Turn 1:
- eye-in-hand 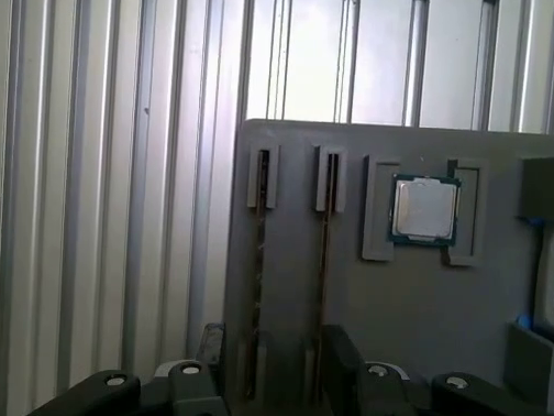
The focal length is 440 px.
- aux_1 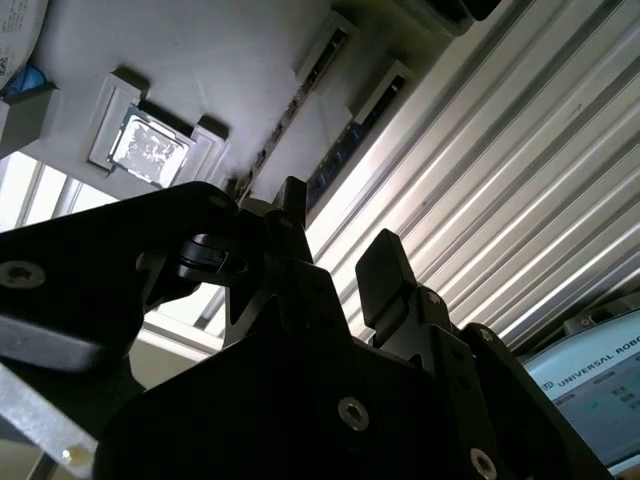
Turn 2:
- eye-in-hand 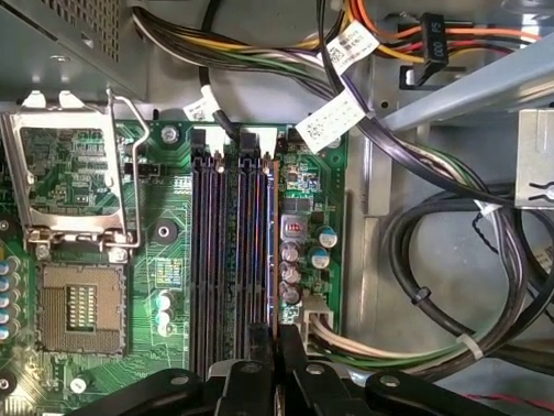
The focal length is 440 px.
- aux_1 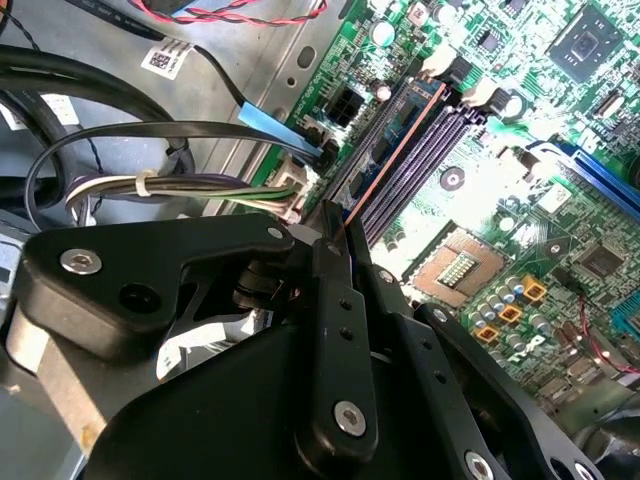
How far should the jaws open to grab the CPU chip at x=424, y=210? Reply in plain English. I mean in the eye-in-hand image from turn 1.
Maybe 34 mm.
